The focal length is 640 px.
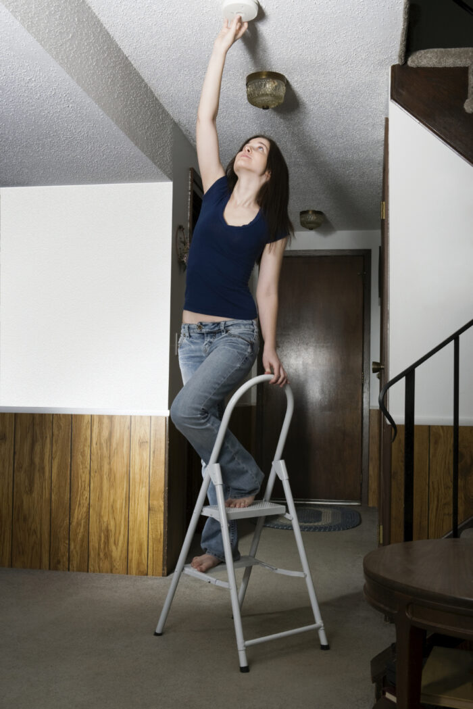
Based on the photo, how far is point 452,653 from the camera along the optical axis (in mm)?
1494

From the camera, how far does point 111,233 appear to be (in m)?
3.31

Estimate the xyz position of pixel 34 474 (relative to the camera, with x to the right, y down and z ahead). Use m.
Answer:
(-1.03, 0.61, 3.27)

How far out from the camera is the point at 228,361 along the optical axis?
206cm

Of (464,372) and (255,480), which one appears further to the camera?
(464,372)

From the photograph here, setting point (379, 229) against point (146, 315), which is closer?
point (146, 315)

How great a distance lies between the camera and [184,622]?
2.42 meters

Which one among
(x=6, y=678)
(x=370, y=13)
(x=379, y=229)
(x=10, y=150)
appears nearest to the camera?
(x=6, y=678)

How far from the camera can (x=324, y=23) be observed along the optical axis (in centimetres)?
243

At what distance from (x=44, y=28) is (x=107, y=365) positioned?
1648 millimetres

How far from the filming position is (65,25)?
7.10ft

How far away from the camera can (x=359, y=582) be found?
303 centimetres

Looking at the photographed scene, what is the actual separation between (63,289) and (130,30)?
1350 millimetres

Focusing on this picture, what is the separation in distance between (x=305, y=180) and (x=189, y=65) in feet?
5.46

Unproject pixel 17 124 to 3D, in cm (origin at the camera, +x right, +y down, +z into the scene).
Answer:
(-89, -93, 261)

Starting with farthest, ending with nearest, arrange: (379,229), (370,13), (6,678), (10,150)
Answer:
(379,229), (10,150), (370,13), (6,678)

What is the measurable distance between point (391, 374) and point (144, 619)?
136cm

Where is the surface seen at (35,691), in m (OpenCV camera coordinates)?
(-0.58, 0.97, 1.85)

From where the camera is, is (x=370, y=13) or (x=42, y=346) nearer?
(x=370, y=13)

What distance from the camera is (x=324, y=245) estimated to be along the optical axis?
222 inches

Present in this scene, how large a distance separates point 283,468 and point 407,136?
1496 millimetres

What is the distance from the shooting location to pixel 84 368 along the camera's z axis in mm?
3293

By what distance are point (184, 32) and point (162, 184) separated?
889 mm
